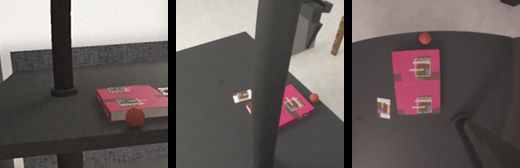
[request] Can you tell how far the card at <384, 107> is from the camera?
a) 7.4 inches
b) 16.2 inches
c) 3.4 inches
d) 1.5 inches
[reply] b
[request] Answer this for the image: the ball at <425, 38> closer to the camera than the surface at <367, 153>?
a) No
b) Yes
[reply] b
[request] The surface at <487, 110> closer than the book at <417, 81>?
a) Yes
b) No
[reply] b
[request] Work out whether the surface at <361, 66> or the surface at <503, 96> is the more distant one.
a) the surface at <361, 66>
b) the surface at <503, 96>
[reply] b
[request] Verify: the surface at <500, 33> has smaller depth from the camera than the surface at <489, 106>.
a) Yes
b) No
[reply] b
